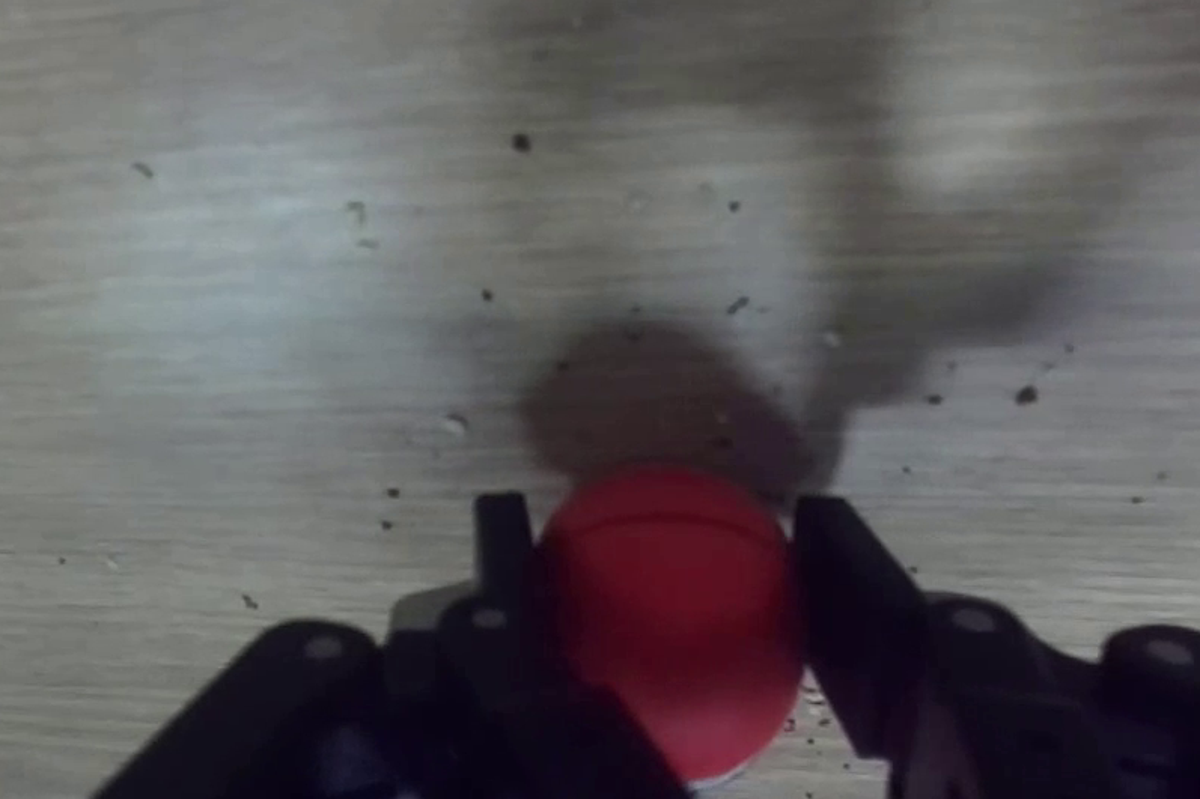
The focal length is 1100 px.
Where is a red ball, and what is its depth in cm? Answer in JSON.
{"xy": [661, 551], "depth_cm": 14.8}
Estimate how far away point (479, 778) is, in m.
0.11
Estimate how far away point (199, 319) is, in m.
0.16
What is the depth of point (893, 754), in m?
0.14
